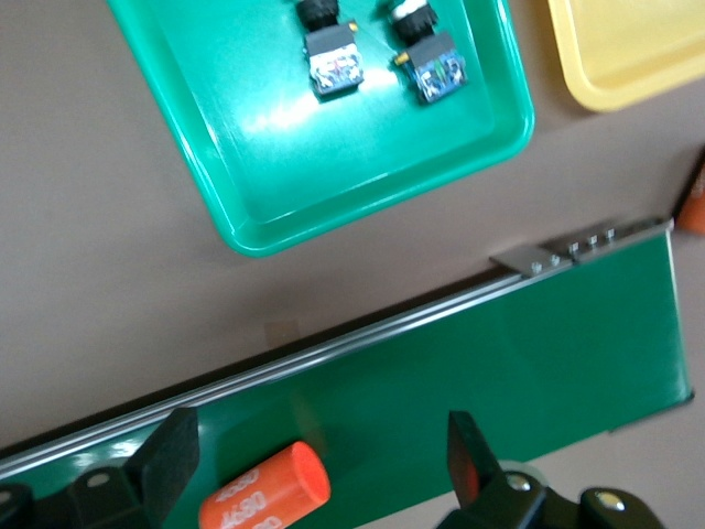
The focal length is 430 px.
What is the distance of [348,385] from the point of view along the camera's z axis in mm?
307

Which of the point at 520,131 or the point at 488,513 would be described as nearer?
the point at 488,513

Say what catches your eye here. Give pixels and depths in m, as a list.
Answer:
- orange numbered cylinder [264, 496]: 0.293 m
- green tray [275, 165]: 0.332 m

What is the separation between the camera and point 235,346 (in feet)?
1.198

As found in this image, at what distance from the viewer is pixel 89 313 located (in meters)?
0.345

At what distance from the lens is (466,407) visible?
0.323 meters

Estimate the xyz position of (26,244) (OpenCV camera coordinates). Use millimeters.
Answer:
(-254, -17, 326)

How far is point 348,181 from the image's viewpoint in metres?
0.341

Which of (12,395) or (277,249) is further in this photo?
(12,395)

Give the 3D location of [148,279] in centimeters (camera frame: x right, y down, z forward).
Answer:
(-16.7, 1.1, 34.3)

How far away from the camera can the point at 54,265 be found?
33.2 cm

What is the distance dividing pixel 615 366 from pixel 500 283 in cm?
11.8

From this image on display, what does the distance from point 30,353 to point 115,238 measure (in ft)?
0.406

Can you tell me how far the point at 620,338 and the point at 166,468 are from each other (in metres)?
0.329

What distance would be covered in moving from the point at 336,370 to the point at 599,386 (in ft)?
0.686

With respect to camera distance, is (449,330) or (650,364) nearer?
(449,330)

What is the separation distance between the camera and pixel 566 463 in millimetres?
435

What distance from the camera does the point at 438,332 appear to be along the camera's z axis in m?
0.305
